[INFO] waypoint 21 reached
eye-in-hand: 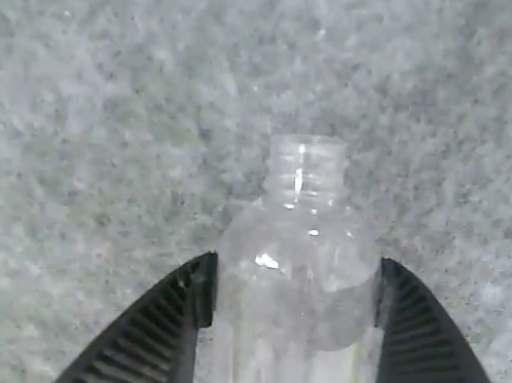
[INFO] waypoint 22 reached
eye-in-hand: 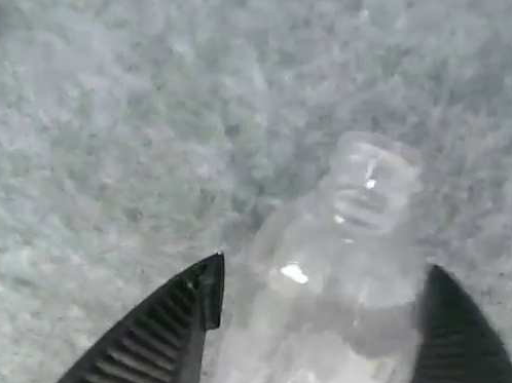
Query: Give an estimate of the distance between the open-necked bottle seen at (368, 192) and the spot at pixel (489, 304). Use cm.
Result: Around 5.6 centimeters, point to point.
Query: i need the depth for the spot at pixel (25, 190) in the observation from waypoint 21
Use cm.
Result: Estimated at 12.7 centimeters.
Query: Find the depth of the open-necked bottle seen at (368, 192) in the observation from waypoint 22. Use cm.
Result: Close to 11.5 centimeters.
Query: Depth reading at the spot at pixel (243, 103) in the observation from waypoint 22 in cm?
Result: It's roughly 11.5 centimeters from the lens.
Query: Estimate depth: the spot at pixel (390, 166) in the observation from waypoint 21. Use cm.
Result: Roughly 12.9 centimeters from the viewpoint.
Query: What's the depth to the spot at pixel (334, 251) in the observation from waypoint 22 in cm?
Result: 12.2 centimeters from the camera.
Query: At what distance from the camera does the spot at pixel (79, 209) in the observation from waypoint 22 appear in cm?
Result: Roughly 13.3 centimeters.
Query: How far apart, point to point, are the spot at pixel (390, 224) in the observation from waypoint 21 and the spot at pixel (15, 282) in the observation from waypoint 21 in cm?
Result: It's about 10.9 centimeters.
